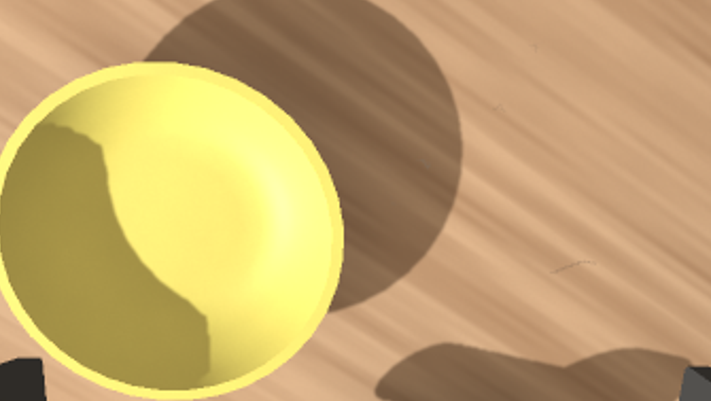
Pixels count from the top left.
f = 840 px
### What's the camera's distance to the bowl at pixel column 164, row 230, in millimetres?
227 millimetres

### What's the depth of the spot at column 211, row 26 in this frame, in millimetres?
217 millimetres

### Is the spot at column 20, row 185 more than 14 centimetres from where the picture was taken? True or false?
true

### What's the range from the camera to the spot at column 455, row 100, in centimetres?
22.5 centimetres

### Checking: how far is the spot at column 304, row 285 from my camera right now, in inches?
8.8 inches

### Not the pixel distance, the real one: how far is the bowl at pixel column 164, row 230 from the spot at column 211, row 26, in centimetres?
5.6 centimetres

